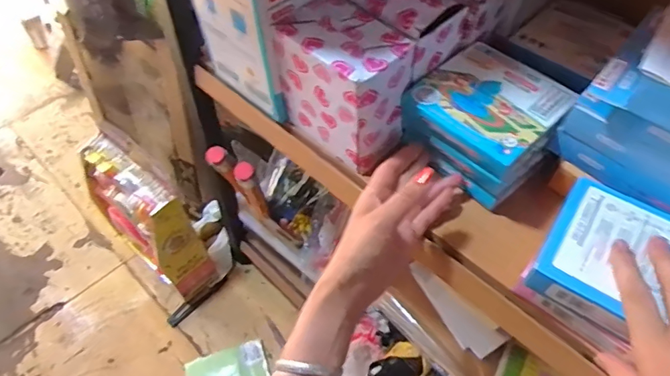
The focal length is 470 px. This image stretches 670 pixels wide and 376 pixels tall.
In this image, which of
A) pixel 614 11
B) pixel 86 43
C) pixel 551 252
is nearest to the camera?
pixel 551 252

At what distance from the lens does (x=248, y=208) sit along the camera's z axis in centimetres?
84.9

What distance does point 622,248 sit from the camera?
0.343 metres

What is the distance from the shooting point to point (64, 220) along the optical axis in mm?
1059

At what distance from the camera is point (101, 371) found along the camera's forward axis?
2.902 ft

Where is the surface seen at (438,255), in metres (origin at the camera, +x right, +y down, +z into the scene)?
(0.098, 0.064, 0.443)

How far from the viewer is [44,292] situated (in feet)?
3.160

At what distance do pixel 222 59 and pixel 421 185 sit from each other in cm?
29.1

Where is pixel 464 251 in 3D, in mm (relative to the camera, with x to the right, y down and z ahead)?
(118, 58, 424)

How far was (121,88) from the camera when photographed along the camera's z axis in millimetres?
1146

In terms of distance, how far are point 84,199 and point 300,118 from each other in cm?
81.4

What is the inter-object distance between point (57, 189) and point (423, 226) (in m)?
1.015

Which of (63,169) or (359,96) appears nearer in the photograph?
(359,96)

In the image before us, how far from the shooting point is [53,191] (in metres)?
1.117

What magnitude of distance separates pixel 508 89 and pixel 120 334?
2.836ft

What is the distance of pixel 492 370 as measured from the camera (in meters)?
0.598

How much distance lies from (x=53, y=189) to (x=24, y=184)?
6.8cm

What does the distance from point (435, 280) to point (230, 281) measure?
20.05 inches

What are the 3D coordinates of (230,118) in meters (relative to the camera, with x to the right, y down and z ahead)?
(-0.233, -0.154, 1.037)

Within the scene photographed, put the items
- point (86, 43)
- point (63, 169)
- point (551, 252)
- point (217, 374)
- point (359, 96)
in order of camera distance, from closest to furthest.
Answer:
point (551, 252), point (359, 96), point (217, 374), point (86, 43), point (63, 169)

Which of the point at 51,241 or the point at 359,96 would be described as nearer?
the point at 359,96

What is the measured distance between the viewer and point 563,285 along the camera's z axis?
34.3 centimetres

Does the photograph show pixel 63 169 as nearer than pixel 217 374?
No
